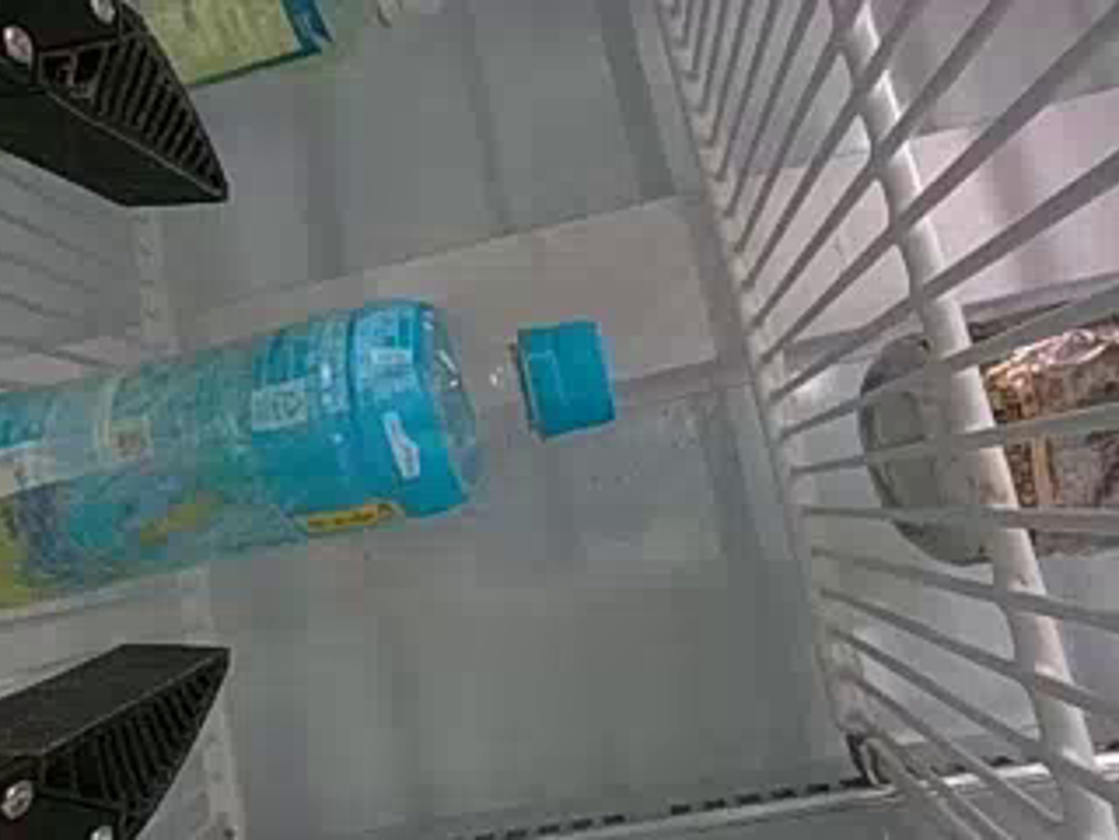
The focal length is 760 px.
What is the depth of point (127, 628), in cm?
32.7
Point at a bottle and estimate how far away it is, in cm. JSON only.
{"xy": [291, 435], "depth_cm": 19.2}
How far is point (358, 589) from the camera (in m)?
0.39
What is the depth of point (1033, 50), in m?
0.37
